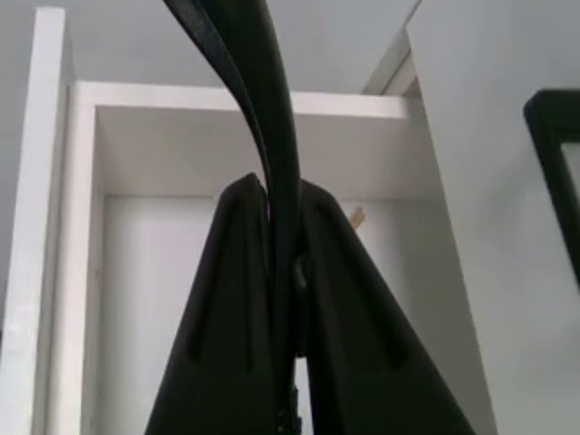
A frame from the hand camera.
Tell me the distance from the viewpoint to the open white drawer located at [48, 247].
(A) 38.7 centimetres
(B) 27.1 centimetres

(B)

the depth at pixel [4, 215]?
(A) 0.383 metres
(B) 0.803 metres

(B)

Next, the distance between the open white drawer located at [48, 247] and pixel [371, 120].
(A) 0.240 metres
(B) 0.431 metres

(A)

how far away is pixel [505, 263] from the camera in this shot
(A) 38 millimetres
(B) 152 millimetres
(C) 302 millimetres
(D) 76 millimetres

(C)

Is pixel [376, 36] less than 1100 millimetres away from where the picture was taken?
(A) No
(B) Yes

(B)

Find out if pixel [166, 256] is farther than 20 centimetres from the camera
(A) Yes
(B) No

(A)

